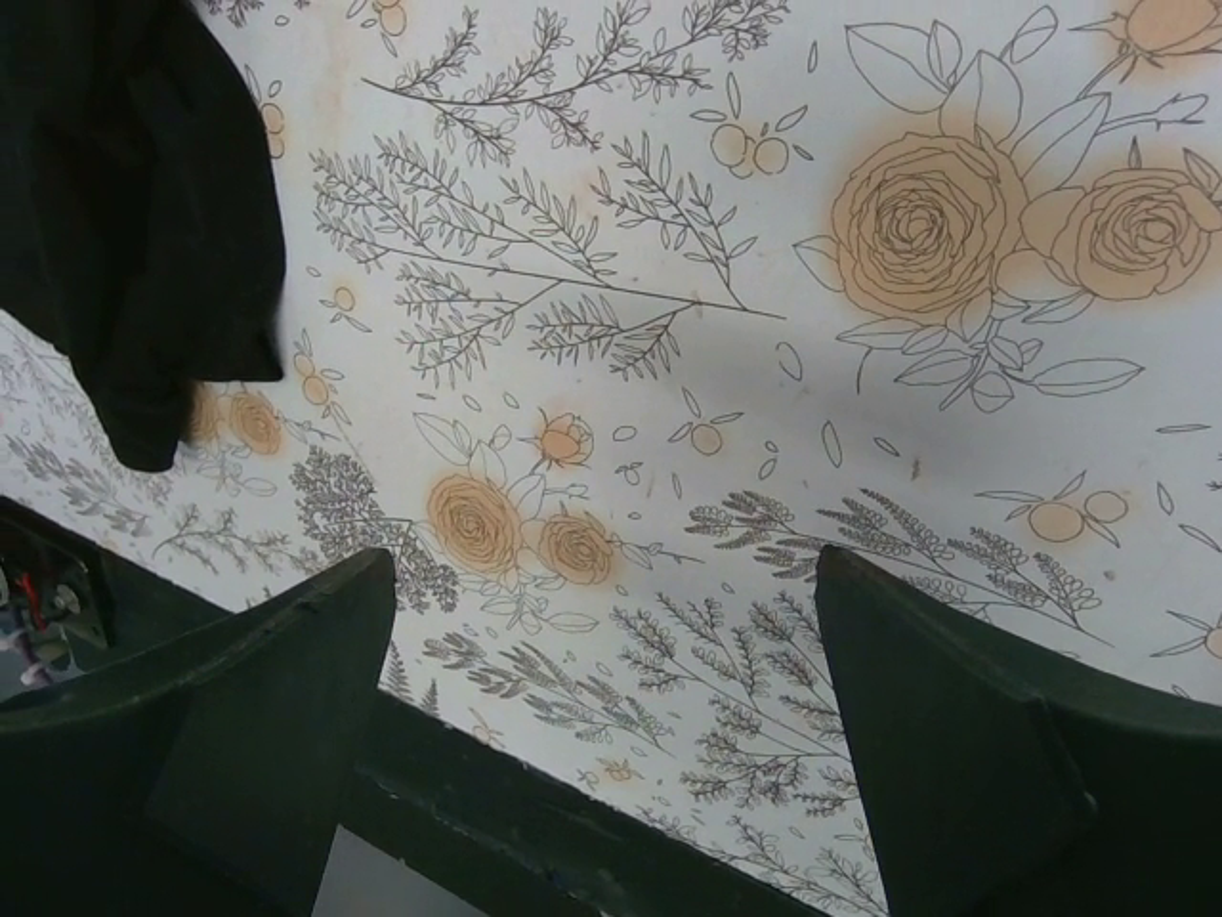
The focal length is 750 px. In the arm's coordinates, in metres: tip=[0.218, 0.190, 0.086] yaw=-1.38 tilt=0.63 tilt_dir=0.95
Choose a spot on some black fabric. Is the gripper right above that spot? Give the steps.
Black fabric: at (142, 239)
Spot straight below the gripper: (726, 437)
Error right in the picture: about -0.199 m
Error up in the picture: about 0.046 m
Picture right, in the arm's axes = (cos(yaw), sin(yaw)) = (cos(-1.38), sin(-1.38)) = (0.190, -0.982)
Picture up, in the arm's axes = (-sin(yaw), cos(yaw)) = (0.982, 0.190)
Move = error right * picture right + error up * picture up = -0.199 * (0.190, -0.982) + 0.046 * (0.982, 0.190) = (0.007, 0.204) m
Goal = tip + move = (0.218, 0.190) + (0.007, 0.204) = (0.225, 0.394) m
Length of the move = sqrt(0.007^2 + 0.204^2) = 0.204 m
Lined up (within 0.02 m)? 0.204 >= 0.02, so no
